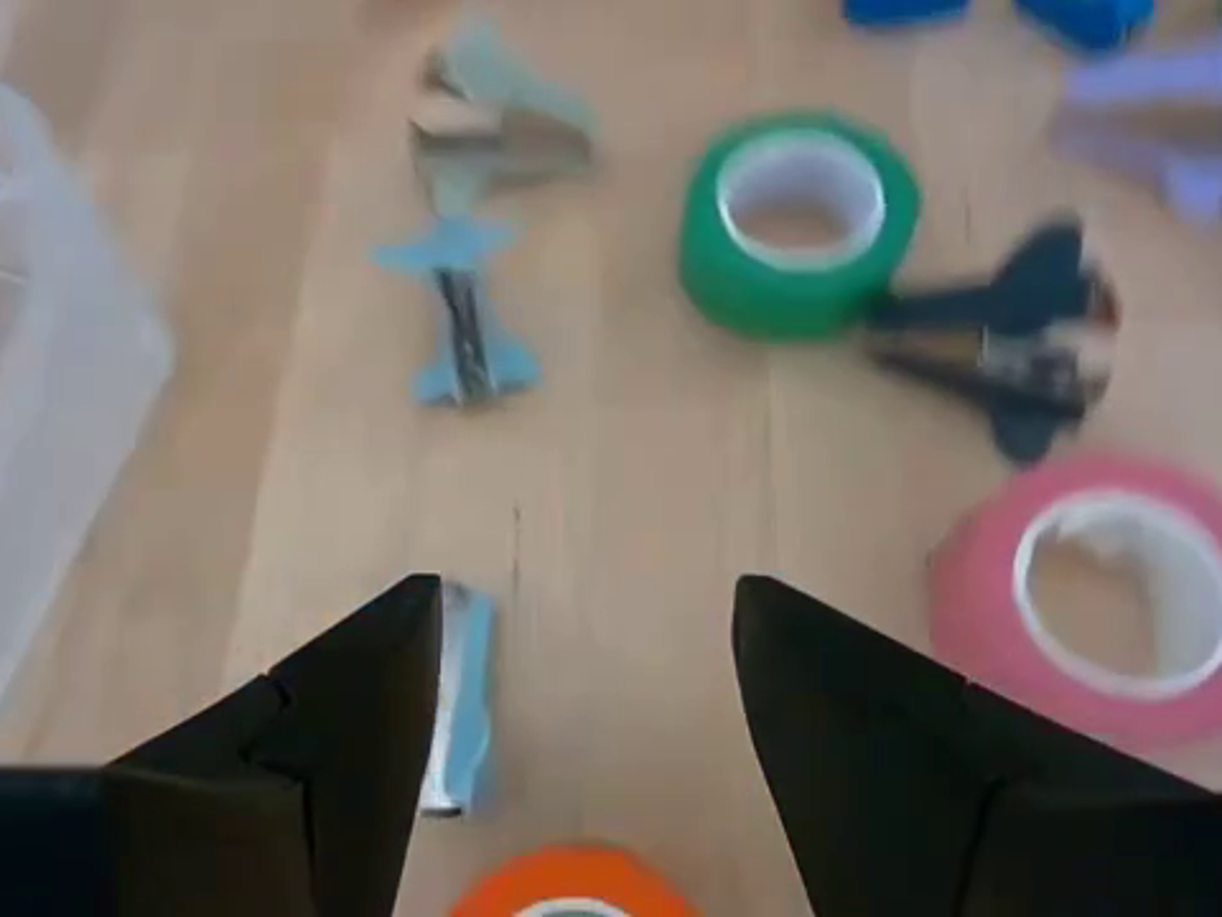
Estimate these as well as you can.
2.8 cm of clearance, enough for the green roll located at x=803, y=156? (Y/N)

N

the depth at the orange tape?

16.2 cm

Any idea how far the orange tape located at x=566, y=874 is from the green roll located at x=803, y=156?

19.1 cm

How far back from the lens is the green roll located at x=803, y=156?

22.6 cm

